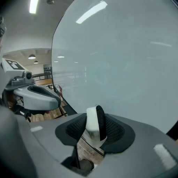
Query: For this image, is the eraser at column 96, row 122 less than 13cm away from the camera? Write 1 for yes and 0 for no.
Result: 1
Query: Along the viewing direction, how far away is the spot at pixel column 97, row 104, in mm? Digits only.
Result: 148
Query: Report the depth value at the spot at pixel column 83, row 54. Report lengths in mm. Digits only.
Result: 144
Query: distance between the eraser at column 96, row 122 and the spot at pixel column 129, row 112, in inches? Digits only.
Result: 2.8
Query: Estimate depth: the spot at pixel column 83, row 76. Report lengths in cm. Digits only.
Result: 16.9
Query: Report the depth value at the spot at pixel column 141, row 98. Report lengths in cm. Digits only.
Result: 6.3
